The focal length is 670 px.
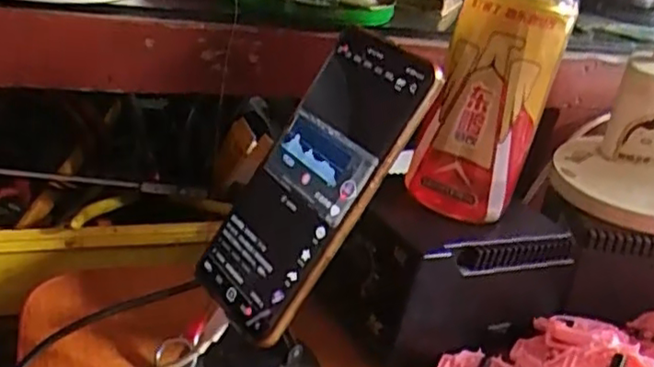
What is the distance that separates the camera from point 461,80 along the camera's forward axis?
41.1 cm

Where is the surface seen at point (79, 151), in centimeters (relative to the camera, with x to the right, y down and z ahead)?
(-21.5, -2.8, 58.2)

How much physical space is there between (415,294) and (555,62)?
163 millimetres

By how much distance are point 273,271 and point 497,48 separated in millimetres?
185

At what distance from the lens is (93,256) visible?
1.625 feet

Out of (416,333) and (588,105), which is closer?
(416,333)

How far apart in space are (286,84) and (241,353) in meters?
0.202

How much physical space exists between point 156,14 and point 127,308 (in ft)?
0.600

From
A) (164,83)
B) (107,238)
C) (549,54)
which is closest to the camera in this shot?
(549,54)

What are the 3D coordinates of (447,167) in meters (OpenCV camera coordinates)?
(0.077, -0.010, 0.428)

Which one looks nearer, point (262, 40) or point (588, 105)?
point (262, 40)

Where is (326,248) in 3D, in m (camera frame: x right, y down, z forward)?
(0.000, 0.032, 0.331)

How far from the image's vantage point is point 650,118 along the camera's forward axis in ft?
1.701

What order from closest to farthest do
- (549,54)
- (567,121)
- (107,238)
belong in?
(549,54), (107,238), (567,121)

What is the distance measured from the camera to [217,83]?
0.465m

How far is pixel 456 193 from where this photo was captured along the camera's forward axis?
1.415ft

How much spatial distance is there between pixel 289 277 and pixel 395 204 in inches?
5.86

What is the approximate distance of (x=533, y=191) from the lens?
1.927ft

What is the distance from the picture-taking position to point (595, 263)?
0.475 meters

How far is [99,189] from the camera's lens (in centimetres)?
52.8

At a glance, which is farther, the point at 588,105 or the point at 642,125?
the point at 588,105

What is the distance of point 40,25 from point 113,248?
0.171 m

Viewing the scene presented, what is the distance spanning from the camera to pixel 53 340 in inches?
14.94
